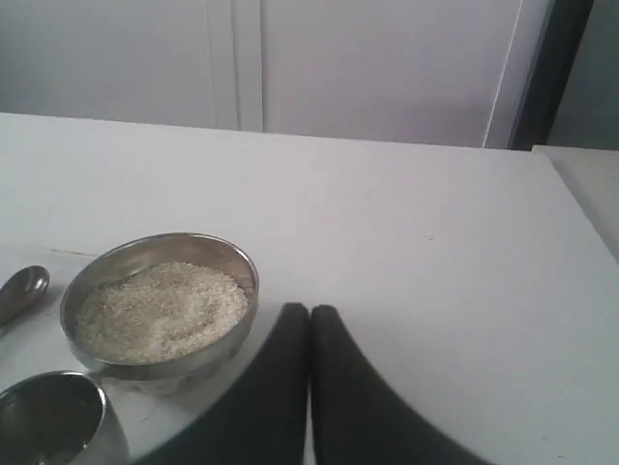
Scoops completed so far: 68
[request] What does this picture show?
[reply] A white surface holds a metal bowl of pale grains, another metal container and part of a spoon, with dark gripper fingers in front.
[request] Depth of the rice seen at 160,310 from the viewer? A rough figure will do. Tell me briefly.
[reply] Estimated at 36 cm.
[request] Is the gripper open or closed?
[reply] The gripper looks closed, with its two fingers together.
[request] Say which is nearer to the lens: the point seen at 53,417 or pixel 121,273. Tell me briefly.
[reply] Going with the point seen at 53,417.
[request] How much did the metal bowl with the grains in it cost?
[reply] I can't tell its price from the photo.
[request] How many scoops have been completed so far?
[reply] 68 scoops have been completed so far.
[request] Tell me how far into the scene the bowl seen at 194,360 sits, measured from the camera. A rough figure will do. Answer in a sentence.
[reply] I'd say 31 cm.
